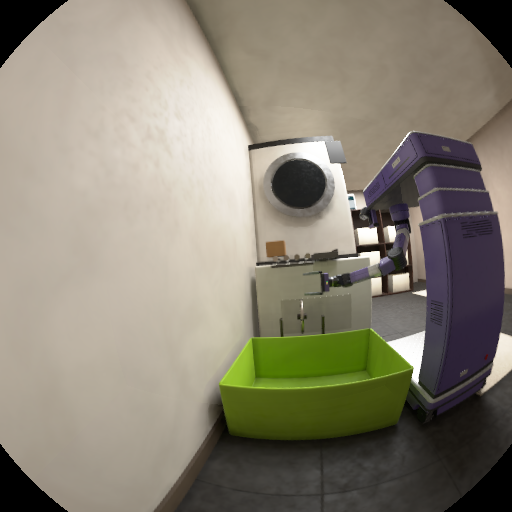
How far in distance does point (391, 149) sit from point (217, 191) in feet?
11.070

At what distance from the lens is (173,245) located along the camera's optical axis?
617 mm

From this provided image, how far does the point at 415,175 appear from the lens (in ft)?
1.860

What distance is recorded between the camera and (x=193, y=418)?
1.723ft

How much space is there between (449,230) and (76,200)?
107.3cm

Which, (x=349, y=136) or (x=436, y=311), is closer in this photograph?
(x=436, y=311)

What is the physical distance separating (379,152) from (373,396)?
12.099 ft

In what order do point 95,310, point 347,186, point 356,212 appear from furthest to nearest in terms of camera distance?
point 347,186
point 356,212
point 95,310

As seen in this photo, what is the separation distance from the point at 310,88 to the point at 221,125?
124.9cm

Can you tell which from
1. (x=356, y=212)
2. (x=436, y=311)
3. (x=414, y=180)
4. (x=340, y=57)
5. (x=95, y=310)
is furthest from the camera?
(x=356, y=212)

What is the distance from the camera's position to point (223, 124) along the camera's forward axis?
1215 millimetres

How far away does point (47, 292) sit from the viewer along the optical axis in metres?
0.185

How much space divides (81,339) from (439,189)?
112.9 centimetres

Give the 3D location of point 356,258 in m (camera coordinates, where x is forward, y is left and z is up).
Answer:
(1.436, -0.833, -0.021)

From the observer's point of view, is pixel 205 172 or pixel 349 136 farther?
pixel 349 136

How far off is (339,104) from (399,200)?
1662mm

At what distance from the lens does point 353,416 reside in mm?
540

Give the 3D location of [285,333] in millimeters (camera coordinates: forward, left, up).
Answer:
(1526, -251, -660)

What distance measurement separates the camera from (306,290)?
1.511 meters

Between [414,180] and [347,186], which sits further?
[347,186]

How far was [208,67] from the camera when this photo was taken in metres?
0.892

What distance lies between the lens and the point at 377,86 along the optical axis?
4.010ft

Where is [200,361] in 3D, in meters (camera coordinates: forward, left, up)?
(0.682, 0.228, -0.434)
